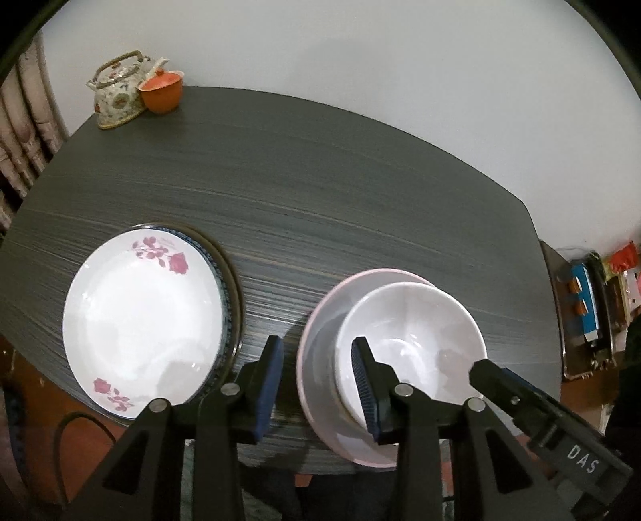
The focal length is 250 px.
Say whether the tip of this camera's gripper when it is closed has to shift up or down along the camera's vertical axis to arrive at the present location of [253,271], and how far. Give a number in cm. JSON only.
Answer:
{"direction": "up", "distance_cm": 3.5}

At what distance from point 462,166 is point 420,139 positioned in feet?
0.37

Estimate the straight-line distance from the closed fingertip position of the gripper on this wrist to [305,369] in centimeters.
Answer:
2.3

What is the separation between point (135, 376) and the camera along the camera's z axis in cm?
15.0

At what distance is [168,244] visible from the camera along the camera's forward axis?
0.618 feet

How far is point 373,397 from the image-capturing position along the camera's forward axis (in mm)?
78

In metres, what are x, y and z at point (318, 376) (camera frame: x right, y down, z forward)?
(0.001, 0.063, 0.139)

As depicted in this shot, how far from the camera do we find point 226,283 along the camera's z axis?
195 mm

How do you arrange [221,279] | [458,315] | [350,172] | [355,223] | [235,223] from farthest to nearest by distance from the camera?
[350,172] → [355,223] → [235,223] → [221,279] → [458,315]

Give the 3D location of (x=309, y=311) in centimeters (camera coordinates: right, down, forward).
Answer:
(-0.7, 3.7, 23.0)

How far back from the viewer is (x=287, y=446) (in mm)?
175

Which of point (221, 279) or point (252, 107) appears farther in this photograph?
point (252, 107)

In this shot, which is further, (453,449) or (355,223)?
(355,223)

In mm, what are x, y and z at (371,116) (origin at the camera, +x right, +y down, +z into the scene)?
(106, -307, 407)

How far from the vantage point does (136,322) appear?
0.552ft

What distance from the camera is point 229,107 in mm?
337

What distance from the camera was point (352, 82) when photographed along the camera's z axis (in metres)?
0.35

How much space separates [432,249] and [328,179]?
0.547 feet

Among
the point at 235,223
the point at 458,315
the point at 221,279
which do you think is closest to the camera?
the point at 458,315

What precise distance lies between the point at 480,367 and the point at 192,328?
0.661 ft

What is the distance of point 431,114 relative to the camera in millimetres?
372

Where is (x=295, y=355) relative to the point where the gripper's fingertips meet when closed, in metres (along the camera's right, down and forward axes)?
(-0.019, 0.039, 0.080)

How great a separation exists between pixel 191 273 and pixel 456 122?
0.53 metres

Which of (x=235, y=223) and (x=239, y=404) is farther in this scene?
(x=235, y=223)

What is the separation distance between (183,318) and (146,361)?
0.05 meters

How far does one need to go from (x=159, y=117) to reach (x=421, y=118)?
1.601 ft

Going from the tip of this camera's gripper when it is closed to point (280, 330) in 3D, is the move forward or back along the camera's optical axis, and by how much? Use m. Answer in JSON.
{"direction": "forward", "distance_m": 0.086}
